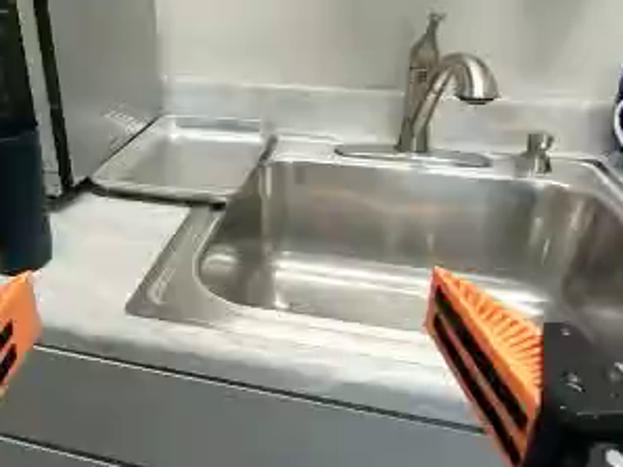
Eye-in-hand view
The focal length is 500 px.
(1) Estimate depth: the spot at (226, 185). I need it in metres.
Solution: Its depth is about 0.757 metres.
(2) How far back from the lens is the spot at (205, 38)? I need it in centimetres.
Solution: Roughly 92.9 centimetres from the viewpoint.
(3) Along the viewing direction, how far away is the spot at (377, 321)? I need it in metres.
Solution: That's 0.854 metres.
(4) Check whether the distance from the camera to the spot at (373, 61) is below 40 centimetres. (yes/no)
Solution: No.
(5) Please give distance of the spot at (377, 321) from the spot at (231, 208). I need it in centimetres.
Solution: Around 31.1 centimetres.
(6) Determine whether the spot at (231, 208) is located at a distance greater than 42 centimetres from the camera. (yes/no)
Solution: Yes.
